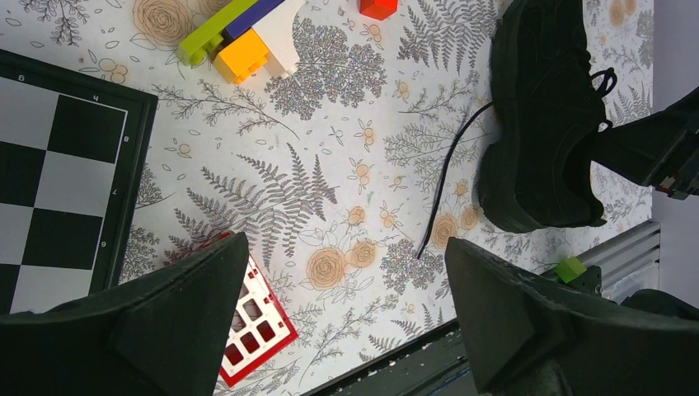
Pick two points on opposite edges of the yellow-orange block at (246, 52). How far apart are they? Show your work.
Physical size ≈ 4.0 cm
Edge pixels: (221, 74), (261, 41)
Size in the image = sqrt((261 - 221)^2 + (74 - 41)^2) = 52 px
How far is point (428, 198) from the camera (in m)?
0.385
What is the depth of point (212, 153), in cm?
27.7
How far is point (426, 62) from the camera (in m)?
0.366
